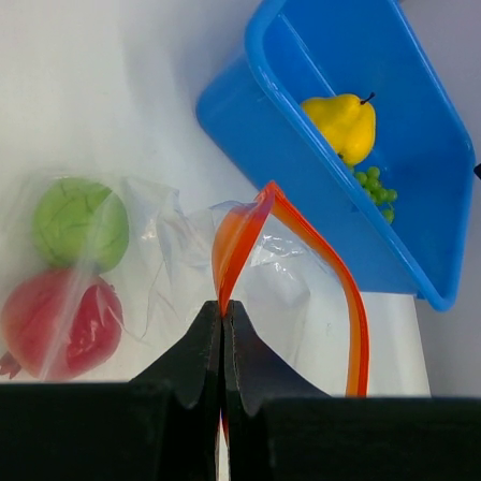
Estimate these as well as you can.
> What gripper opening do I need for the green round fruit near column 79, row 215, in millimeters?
About 66 mm
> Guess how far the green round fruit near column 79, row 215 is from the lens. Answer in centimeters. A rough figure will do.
About 29 cm
